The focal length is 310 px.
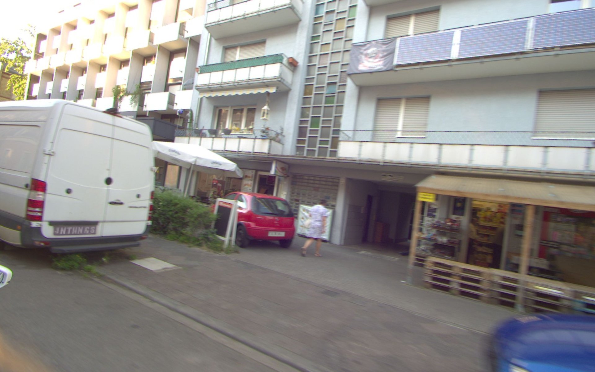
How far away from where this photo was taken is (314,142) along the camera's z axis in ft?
44.2

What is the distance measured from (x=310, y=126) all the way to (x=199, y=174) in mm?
6699

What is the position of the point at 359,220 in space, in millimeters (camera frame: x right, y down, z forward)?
(2516, 1032, 12569)

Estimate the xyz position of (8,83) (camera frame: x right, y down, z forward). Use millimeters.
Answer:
(-42568, -15598, 44857)

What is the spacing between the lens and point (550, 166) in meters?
7.16

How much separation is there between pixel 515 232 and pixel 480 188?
3103 mm

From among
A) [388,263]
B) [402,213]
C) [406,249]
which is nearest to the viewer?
[388,263]

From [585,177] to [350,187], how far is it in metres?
6.37

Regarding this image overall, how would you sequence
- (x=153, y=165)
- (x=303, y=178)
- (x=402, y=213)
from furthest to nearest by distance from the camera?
(x=402, y=213), (x=303, y=178), (x=153, y=165)

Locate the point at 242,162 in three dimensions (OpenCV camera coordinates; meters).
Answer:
(-2.47, -1.35, 13.50)

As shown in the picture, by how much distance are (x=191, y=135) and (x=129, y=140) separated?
9.40m

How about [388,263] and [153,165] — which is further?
[388,263]

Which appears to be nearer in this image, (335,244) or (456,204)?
(456,204)

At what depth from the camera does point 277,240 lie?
838 cm

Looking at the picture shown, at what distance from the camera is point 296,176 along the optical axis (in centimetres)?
1262

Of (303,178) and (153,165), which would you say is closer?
(153,165)

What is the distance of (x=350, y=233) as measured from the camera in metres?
11.8

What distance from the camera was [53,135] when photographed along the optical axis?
4523 mm

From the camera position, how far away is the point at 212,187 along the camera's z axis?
48.2 feet

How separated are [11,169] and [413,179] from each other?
956cm

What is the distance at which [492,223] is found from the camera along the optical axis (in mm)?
11542

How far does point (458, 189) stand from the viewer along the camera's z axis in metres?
6.34

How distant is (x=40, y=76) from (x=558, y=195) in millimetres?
51889
